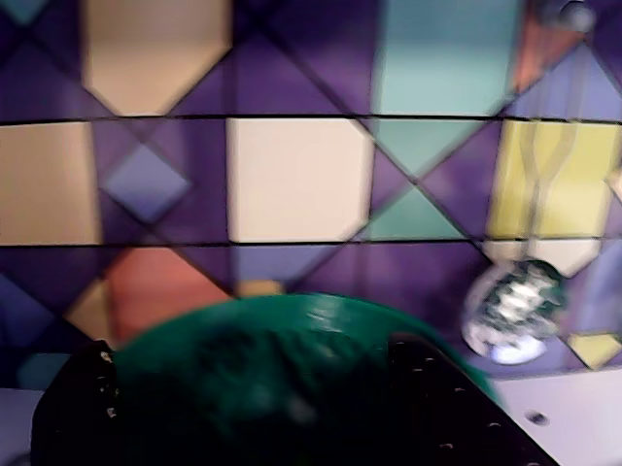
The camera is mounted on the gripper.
The scene depth at the surface at 30,310 is 30.5 cm.
The surface at 36,273 appears at a camera distance of 29.9 cm.
The surface at 416,296 is at a depth of 33.6 cm.
